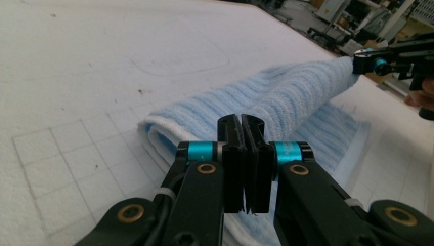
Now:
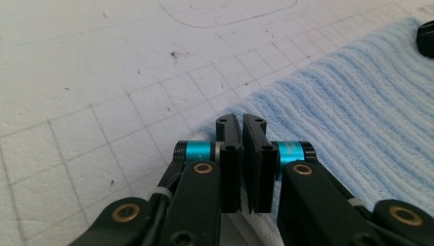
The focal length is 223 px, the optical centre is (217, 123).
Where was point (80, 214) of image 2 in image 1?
[74, 184]
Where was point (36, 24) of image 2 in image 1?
[38, 67]
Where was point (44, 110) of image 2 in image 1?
[46, 121]
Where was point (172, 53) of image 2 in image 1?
[139, 90]
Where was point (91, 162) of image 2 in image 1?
[81, 154]
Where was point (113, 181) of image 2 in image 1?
[97, 165]
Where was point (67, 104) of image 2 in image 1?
[63, 118]
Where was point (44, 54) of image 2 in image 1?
[45, 87]
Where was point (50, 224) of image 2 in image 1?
[52, 190]
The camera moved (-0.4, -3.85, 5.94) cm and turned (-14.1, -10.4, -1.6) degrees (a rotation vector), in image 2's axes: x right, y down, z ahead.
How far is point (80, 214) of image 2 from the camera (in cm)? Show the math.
Same point in image 1: (74, 184)
Lens distortion: small
Without the rotation = (74, 184) rotated by (14.1, 10.4, 1.6) degrees = (128, 122)
Disparity in y = 122 - 214 = -92 px
Pixels from centre = 122 - 123 = -1 px
Depth = (focal length * move down - pixels from centre * move ahead) / disparity = (223 * (-3.85) - (-1) * 5.94) / (-92) = (-858.55 - (-5.94)) / (-92) = -852.61 / (-92) = 9.3 cm
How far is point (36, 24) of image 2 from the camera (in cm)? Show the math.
Same point in image 1: (38, 67)
Lens distortion: small
Without the rotation = (38, 67) rotated by (14.1, 10.4, 1.6) degrees = (86, 10)
Disparity in x = 86 - 36 = 50 px
Pixels from centre = 86 - 217 = -131 px
Depth = (focal length * move right - pixels from centre * move ahead) / disparity = (223 * (-0.4) - (-131) * 5.94) / 50 = (-89.2 - (-778.14)) / 50 = 688.94 / 50 = 13.8 cm
